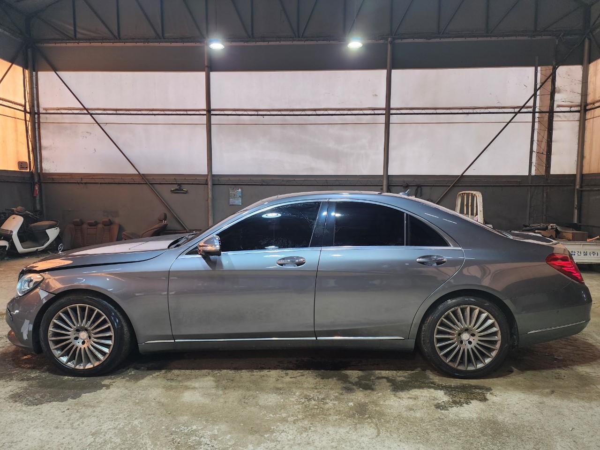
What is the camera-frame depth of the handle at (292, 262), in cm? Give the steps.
Edge pixels: (276, 261), (305, 261)
Actual span across the line of sight ≈ 22.4 cm
Span in pixels = 305 − 276 = 29 px
Focal length ≈ 400 px
Distance from the camera = focal length × actual span ÷ span in pixels = 400 × 22.4 ÷ 29 = 309.0 cm
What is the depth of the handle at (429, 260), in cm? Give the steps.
Edge pixels: (416, 260), (446, 260)
Actual span across the line of sight ≈ 22.9 cm
Span in pixels = 446 − 416 = 30 px
Distance from the camera = focal length × actual span ÷ span in pixels = 400 × 22.9 ÷ 30 = 305.3 cm
